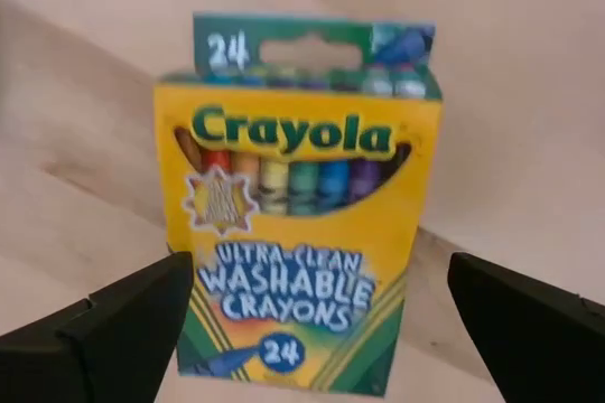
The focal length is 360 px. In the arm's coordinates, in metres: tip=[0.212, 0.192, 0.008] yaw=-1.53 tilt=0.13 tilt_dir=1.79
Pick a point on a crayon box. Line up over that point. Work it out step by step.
Crayon box: pixel (300, 213)
Spot straight below the gripper: (333, 252)
Offset right in the image ≈ -0.011 m
Offset up in the image ≈ 0.013 m
Image right, in the arm's axes = (cos(yaw), sin(yaw)) = (cos(-1.53), sin(-1.53)) = (0.041, -0.999)
Image up, in the arm's axes = (-sin(yaw), cos(yaw)) = (0.999, 0.041)
Move = offset right × image right + offset up × image up = -0.011 × (0.041, -0.999) + 0.013 × (0.999, 0.041) = (0.013, 0.012) m
New position = tip + move = (0.212, 0.192) + (0.013, 0.012) = (0.225, 0.204) m
Length of the move = √(0.013² + 0.012²) = 0.018 m
Already lined up (within 0.02 m)? 0.018 < 0.02, so yes
